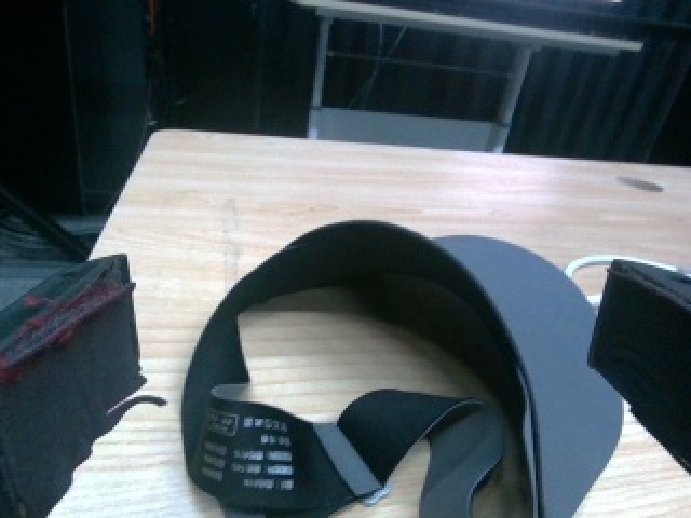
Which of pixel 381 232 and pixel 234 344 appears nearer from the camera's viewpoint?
pixel 381 232

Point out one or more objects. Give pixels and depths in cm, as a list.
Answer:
- visor strap (253,447): 14.3 cm

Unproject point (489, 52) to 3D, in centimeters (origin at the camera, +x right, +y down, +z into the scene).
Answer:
(56.2, -81.1, 187.2)

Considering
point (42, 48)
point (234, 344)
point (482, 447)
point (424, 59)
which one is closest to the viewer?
point (482, 447)

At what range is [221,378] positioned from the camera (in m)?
0.19

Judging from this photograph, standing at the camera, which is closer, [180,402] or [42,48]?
[180,402]

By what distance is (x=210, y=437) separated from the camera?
0.15 m

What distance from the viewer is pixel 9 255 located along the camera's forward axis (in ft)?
3.93

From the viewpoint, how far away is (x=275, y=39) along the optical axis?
1545 millimetres

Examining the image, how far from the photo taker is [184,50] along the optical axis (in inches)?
68.70

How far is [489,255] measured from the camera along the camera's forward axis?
0.858 feet

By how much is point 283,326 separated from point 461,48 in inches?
75.36

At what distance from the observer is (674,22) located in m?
1.27

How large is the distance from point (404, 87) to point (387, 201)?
5.528 feet

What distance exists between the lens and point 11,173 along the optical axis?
1.22 m

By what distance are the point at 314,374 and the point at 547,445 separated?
0.10m

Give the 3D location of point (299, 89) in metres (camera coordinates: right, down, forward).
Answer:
(-0.172, -0.622, 1.713)

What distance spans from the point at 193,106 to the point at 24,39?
77.2 cm
